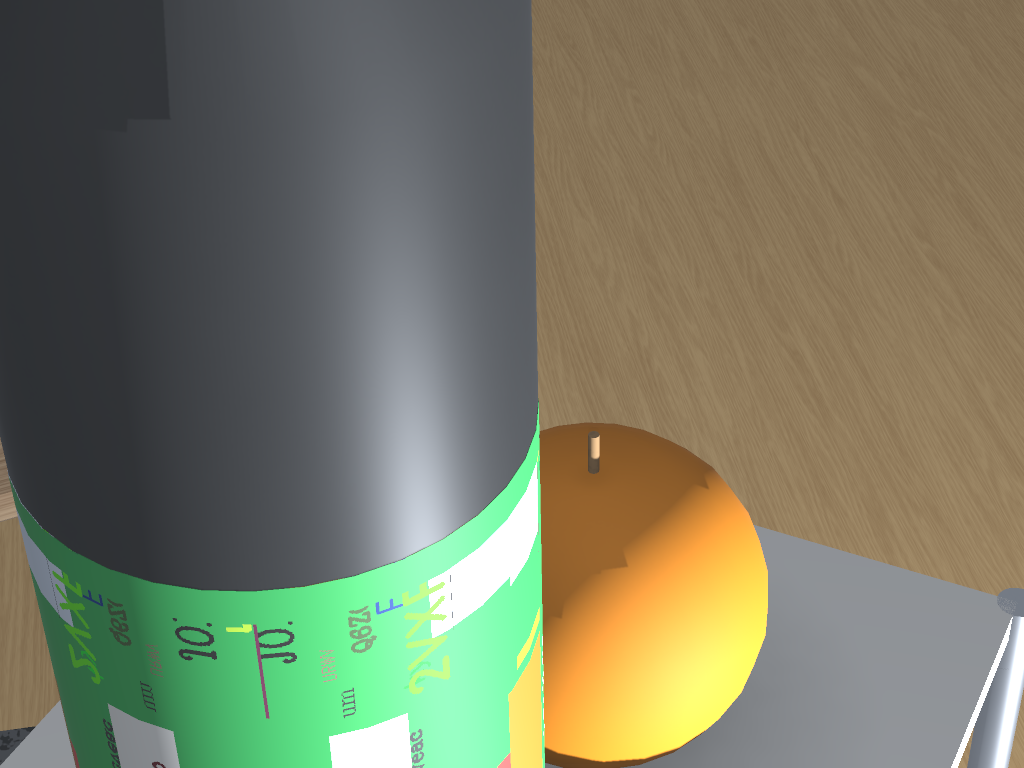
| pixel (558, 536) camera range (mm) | 421 |
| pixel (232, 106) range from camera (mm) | 241 |
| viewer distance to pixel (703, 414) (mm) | 2536 |
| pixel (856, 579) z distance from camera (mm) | 513 |
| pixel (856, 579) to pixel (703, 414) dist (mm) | 2029 |
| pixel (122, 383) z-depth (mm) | 267 |
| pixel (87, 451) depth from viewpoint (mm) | 279 |
